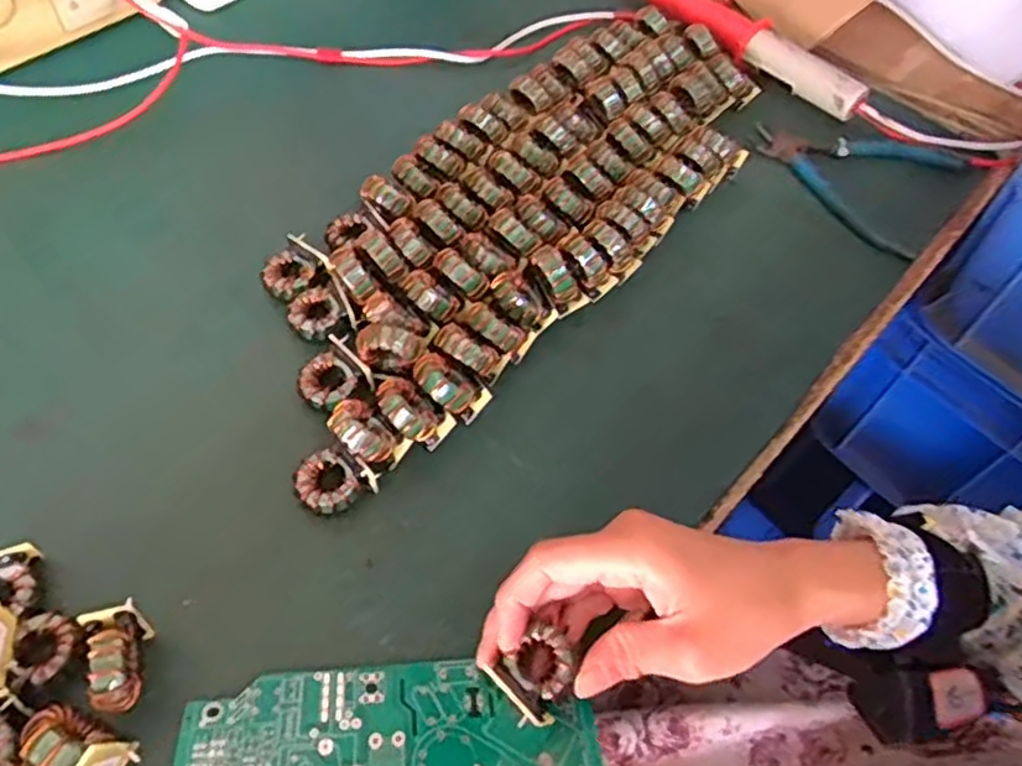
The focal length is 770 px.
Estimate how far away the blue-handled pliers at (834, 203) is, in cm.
58.4
